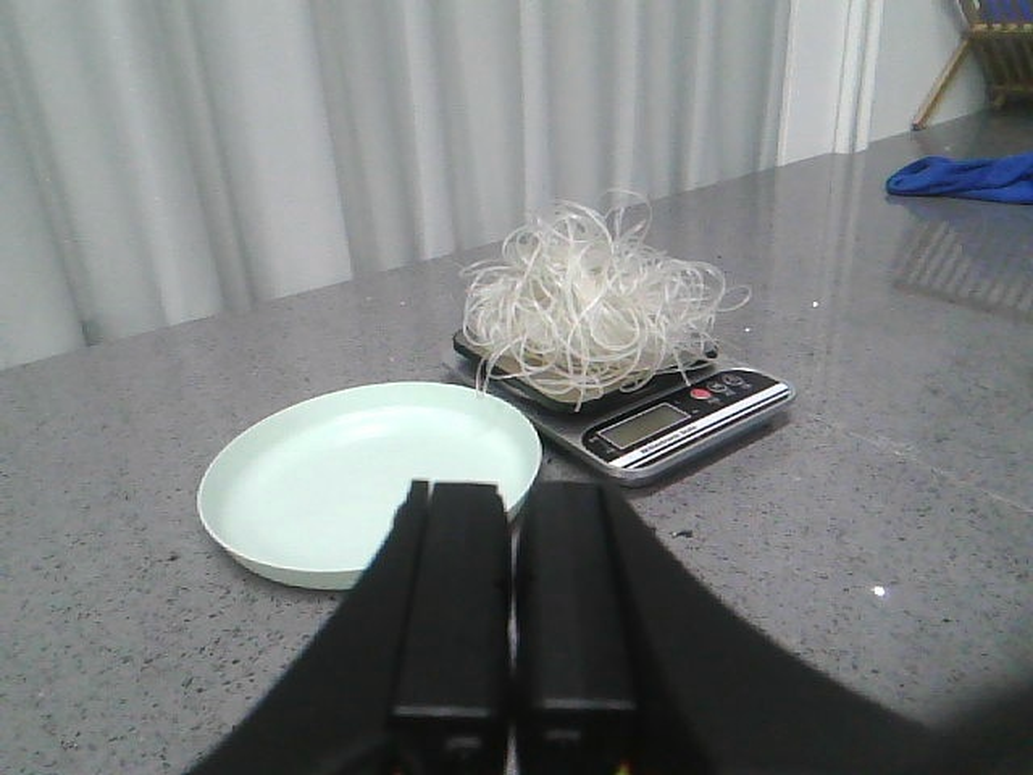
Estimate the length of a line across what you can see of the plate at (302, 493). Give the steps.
True size ≈ 17.7 cm
Edges: (217, 542), (515, 409)
Apparent size = sqrt((515 - 217)^2 + (542 - 409)^2) = 326 px
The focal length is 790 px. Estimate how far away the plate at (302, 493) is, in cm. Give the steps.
Distance from the camera = focal length * true size / apparent size = 790 * 17.7 / 326 = 42.9 cm
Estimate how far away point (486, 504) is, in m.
0.106
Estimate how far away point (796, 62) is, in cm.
109.9
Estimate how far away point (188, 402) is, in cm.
56.9
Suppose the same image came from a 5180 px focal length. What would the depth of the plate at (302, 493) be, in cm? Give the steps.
Distance from the camera = focal length * true size / apparent size = 5180 * 17.7 / 326 = 281.2 cm
